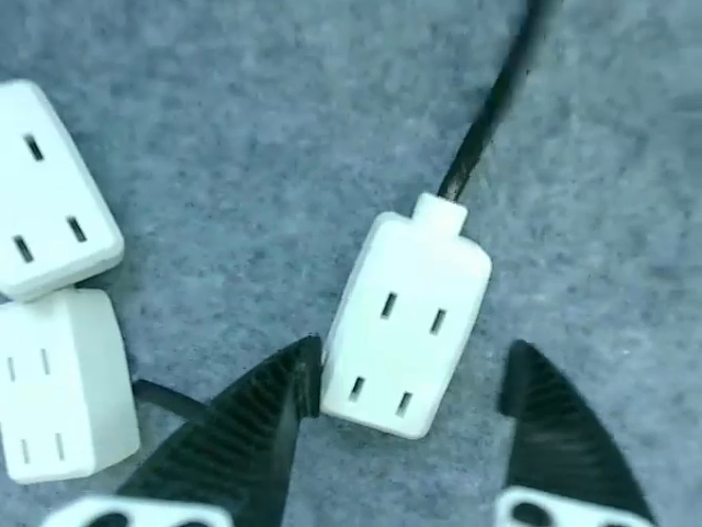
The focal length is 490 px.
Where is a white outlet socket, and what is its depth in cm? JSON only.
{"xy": [405, 323], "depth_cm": 10.7}
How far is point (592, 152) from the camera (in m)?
0.11
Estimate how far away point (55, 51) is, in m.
0.12
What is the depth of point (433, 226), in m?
0.10
